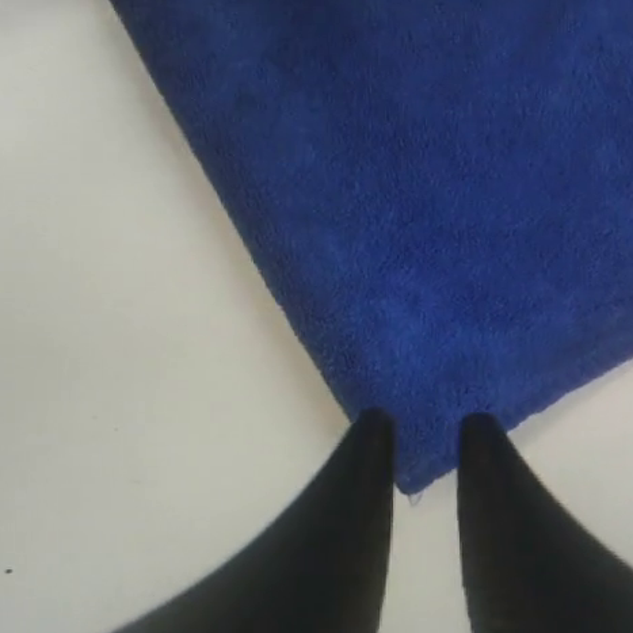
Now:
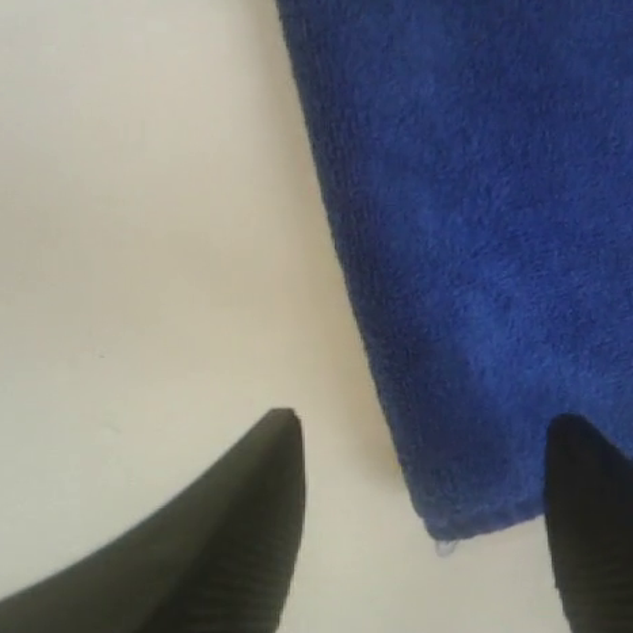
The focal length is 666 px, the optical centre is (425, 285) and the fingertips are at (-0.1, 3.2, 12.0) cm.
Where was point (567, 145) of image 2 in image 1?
[427, 168]
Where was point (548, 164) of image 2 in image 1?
[417, 186]
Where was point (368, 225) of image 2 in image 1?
[289, 269]
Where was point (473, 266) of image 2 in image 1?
[381, 278]
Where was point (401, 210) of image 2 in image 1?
[312, 251]
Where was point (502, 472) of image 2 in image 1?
[438, 426]
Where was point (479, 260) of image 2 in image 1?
[384, 273]
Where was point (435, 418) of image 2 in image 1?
[380, 400]
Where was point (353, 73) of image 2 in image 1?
[248, 161]
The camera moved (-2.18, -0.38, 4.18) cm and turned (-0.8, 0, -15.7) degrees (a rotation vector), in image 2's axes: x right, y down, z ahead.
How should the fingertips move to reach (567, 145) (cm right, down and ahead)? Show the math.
In image 1: (427, 168)
Lens distortion: small
With the camera's turn undone = (427, 168) rotated by (0.8, 0, 15.7) degrees = (460, 163)
Shift in x = 460 - 567 = -107 px
Pixels from centre = 460 - 425 = 35 px
Depth = (focal length * move right - pixels from centre * move ahead) / shift = (666 * (-2.18) - 35 * 4.18) / (-107) = (-1451.88 - 146.3) / (-107) = -1598.18 / (-107) = 14.9 cm
Right of the camera = (x - centre x) * depth / focal length = (567 - 425) * 14.9 / 666 = 3.2 cm
Down from the camera = (y - centre y) * depth / focal length = (145 - 285) * 14.9 / 666 = -3.1 cm
Offset = (right, down, depth) - fingertips = (3.2, -3.1, 14.9) - (-0.1, 3.2, 12.0) = (3.3, -6.3, 2.9) cm
Between the fingers? no
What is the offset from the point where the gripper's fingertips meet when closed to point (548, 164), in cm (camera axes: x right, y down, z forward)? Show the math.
In image 1: (417, 186)
Lens distortion: small
With the camera's turn undone = (417, 186) rotated by (0.8, 0, 15.7) degrees = (445, 178)
Shift in x = 445 - 548 = -103 px
Pixels from centre = 445 - 425 = 20 px
Depth = (focal length * move right - pixels from centre * move ahead) / shift = (666 * (-2.18) - 20 * 4.18) / (-103) = (-1451.88 - 83.6) / (-103) = -1535.48 / (-103) = 14.9 cm
Right of the camera = (x - centre x) * depth / focal length = (548 - 425) * 14.9 / 666 = 2.8 cm
Down from the camera = (y - centre y) * depth / focal length = (164 - 285) * 14.9 / 666 = -2.7 cm
Offset = (right, down, depth) - fingertips = (2.8, -2.7, 14.9) - (-0.1, 3.2, 12.0) = (2.9, -5.9, 2.9) cm
Between the fingers? no
